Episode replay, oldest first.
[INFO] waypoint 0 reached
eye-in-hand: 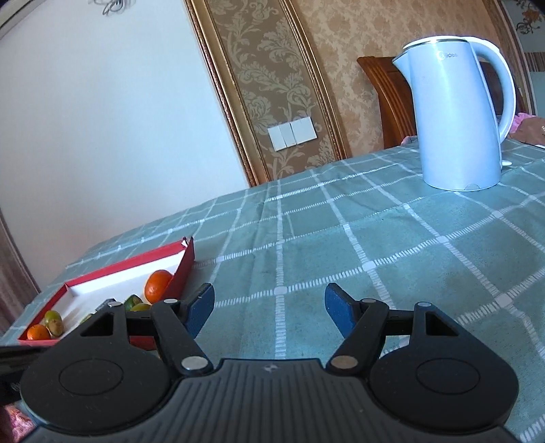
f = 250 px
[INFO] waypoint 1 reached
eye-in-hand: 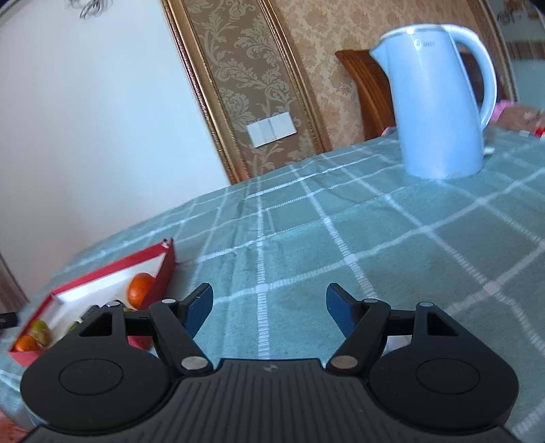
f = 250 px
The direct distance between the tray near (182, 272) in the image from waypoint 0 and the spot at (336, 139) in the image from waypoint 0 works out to 85.0 centimeters.
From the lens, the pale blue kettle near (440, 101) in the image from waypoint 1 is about 26.5 centimeters away.
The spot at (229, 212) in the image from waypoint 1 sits 49.7 centimeters from the camera.
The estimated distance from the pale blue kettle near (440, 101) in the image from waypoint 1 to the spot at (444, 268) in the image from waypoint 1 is 24.5 centimeters.
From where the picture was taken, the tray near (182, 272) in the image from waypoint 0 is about 31.3 centimeters away.
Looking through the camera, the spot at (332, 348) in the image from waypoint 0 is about 16.6 centimeters away.
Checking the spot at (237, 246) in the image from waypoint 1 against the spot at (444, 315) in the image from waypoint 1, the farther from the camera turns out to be the spot at (237, 246) in the image from waypoint 1.
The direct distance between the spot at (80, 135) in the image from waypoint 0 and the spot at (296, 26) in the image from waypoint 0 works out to 98.5 centimeters.
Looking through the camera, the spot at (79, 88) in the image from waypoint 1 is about 69.6 centimeters away.
